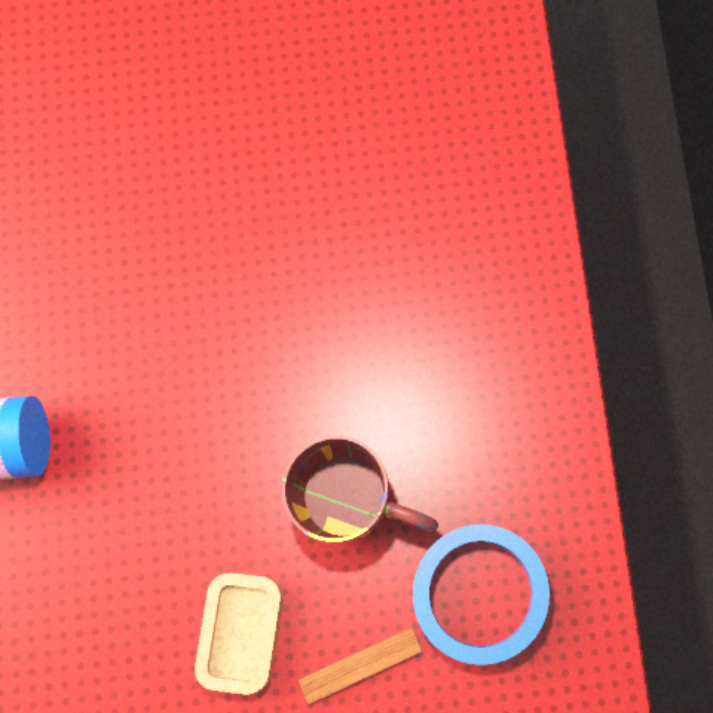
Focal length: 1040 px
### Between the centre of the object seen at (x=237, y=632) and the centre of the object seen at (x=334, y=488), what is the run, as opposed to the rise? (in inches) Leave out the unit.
4.9

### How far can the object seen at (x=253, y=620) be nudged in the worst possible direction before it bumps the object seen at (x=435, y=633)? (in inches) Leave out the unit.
3.8

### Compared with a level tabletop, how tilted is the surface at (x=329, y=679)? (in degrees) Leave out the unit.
0

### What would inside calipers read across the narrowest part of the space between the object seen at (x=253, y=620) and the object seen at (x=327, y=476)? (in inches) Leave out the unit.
1.8

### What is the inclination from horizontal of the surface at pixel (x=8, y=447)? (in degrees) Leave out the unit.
24

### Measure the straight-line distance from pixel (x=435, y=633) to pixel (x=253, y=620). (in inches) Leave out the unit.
5.4

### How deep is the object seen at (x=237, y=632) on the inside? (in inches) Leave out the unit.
0.3

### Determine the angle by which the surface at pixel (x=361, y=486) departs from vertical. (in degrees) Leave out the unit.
90

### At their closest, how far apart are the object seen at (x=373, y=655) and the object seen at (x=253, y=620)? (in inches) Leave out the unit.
0.8

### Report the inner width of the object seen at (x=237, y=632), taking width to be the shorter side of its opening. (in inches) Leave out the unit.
1.4

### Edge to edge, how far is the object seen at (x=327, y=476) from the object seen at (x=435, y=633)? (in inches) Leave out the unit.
0.4

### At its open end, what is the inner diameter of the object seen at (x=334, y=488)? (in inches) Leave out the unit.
2.7

